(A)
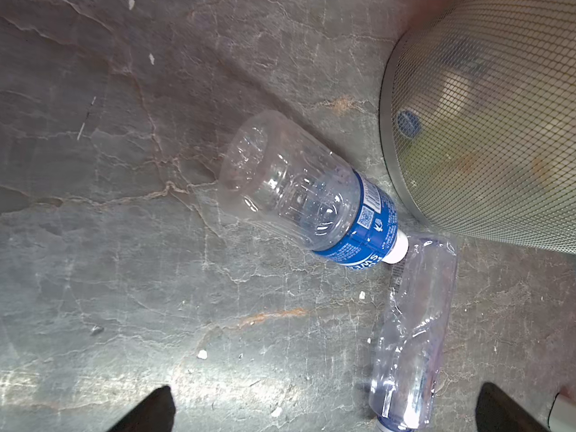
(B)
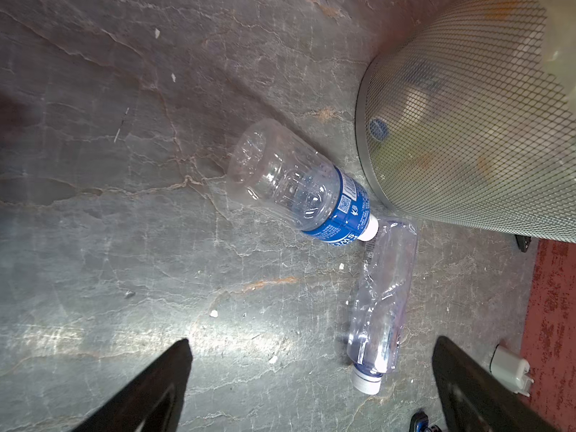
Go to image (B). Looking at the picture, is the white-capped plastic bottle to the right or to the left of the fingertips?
right
